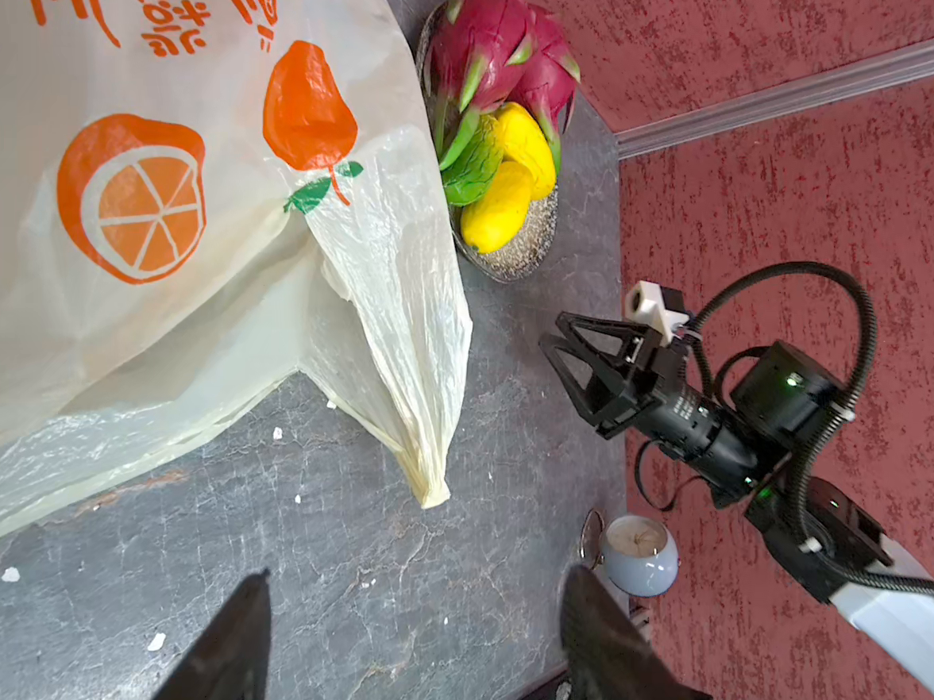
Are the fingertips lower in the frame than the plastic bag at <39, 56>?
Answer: Yes.
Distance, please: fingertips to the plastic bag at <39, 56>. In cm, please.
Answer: 17.6 centimeters.
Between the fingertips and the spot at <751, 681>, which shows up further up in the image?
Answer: The fingertips.
